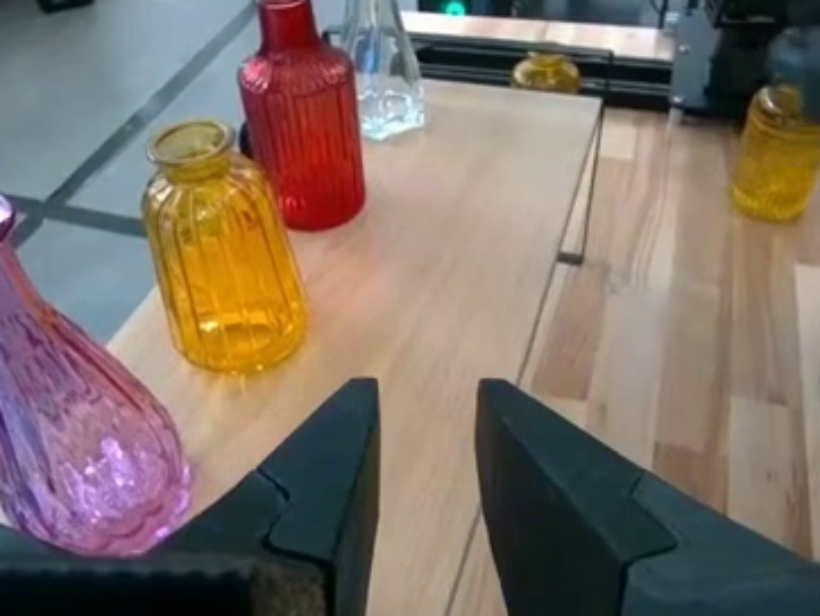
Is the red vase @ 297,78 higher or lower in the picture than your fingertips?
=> higher
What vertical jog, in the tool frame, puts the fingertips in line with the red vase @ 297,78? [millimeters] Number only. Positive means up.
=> 28
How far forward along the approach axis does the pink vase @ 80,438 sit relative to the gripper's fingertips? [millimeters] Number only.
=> 114
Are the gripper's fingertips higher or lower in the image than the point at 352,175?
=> lower
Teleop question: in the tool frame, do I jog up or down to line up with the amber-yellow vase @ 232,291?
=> down
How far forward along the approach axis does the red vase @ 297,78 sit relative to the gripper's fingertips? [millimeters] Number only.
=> 276
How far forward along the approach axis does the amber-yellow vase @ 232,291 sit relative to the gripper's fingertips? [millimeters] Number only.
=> 196
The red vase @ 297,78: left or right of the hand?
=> left
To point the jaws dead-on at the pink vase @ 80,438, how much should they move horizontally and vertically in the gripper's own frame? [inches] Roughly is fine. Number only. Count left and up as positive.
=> (4, -3)
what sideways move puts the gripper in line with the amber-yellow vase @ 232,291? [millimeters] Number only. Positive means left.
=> 69
